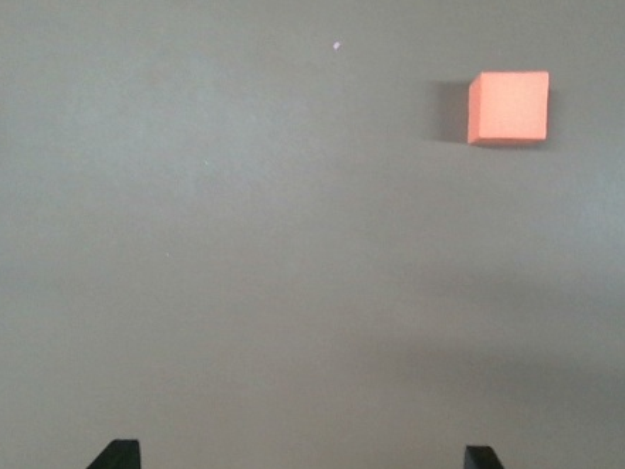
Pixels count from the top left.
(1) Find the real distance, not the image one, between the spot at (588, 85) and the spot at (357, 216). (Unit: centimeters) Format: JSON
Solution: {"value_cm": 27.1}
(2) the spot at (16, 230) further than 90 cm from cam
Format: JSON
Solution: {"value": false}
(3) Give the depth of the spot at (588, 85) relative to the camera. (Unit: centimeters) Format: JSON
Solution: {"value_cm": 55.6}
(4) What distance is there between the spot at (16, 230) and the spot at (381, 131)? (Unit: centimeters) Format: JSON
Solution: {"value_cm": 41.0}
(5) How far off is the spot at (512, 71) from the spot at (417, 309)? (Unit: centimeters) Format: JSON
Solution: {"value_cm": 26.4}
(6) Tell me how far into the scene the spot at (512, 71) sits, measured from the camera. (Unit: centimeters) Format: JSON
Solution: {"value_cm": 56.1}
